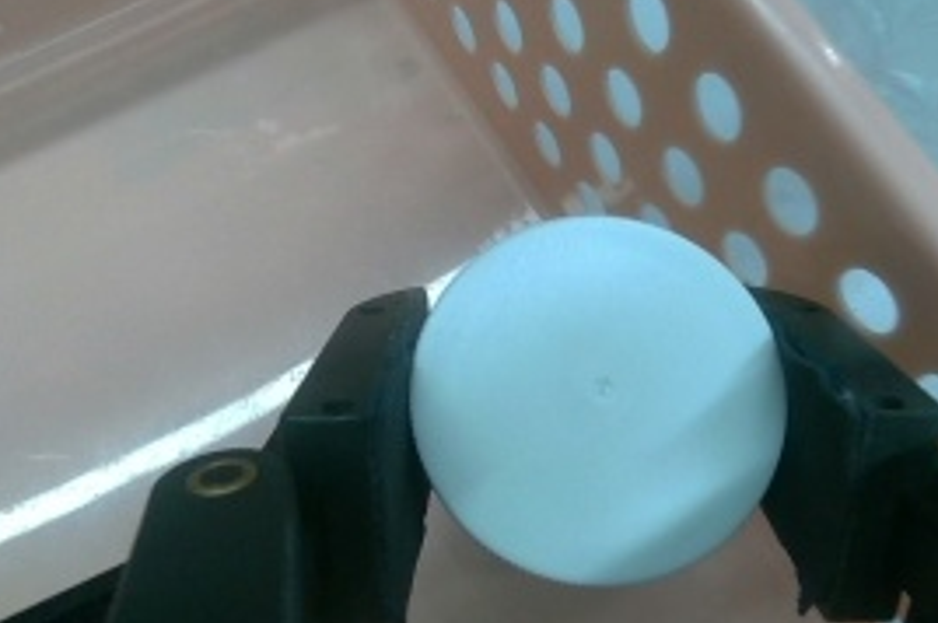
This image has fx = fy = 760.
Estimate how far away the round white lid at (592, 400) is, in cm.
8.9
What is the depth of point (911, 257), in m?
0.080
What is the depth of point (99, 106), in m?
0.162
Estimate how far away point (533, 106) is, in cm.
14.0
